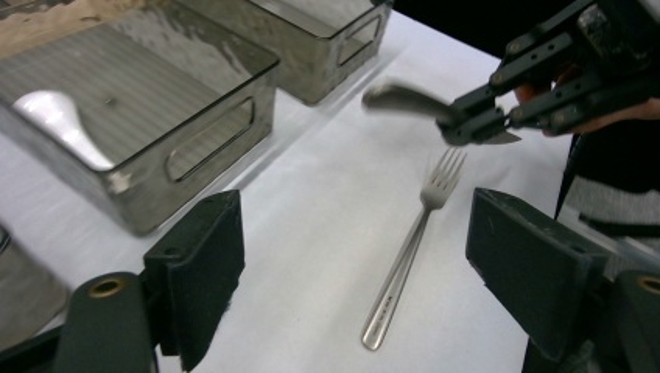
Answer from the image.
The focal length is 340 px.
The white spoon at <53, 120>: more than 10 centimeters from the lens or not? yep
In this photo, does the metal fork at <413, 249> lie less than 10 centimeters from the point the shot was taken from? nope
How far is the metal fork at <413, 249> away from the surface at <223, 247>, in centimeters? 21.2 centimeters
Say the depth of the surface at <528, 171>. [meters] 0.350 meters
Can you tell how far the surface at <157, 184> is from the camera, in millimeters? 215 millimeters
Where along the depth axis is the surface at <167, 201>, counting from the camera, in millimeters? 234 millimeters
